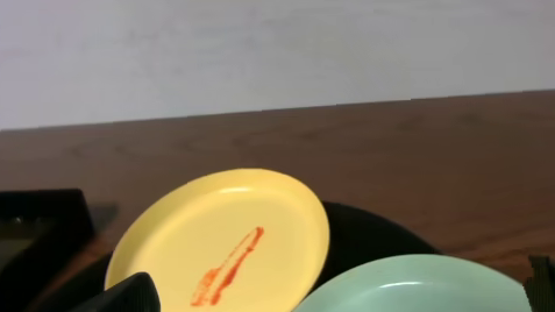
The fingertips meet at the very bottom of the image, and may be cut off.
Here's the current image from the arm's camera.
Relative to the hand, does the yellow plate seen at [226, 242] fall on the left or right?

left

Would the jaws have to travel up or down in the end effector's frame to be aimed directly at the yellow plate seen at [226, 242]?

down

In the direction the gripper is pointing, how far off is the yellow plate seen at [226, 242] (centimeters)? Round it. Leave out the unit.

20

